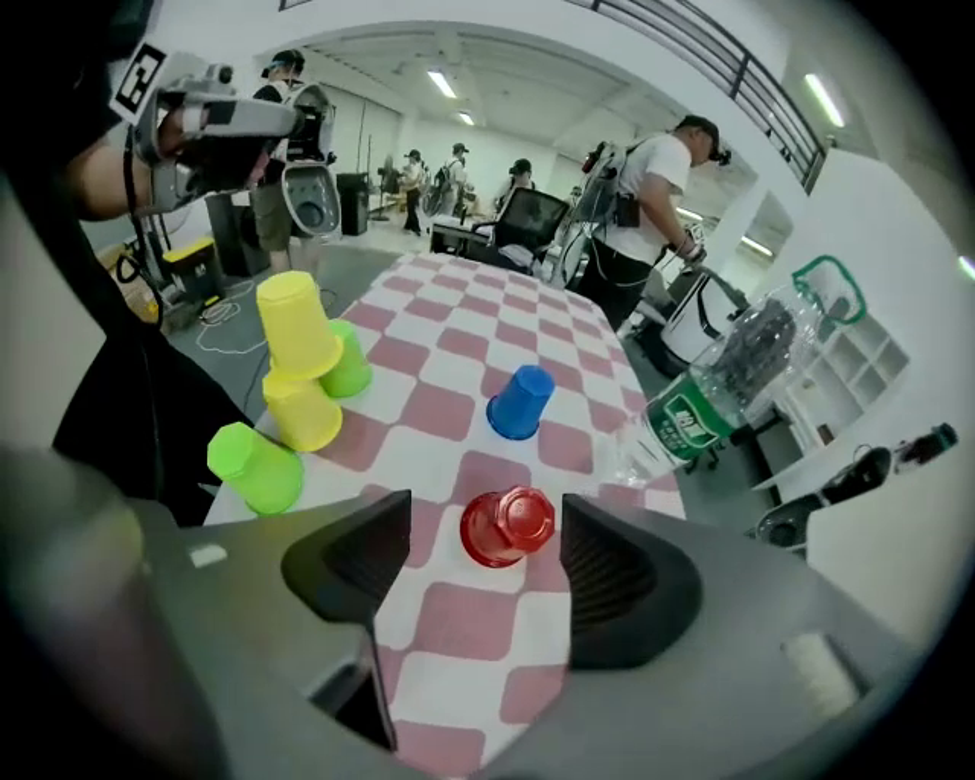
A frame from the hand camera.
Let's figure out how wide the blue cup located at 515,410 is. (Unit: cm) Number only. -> 5.2
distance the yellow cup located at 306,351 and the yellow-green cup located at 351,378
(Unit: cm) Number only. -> 8.9
